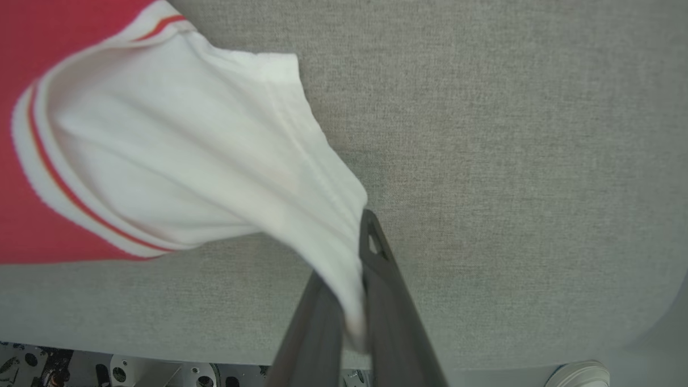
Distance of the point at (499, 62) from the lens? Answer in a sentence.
I'd estimate 138 millimeters.
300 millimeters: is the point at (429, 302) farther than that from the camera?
Nope
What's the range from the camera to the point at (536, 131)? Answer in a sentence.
It's about 146 millimeters away.
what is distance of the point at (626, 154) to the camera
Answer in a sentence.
I'd estimate 151 millimeters.
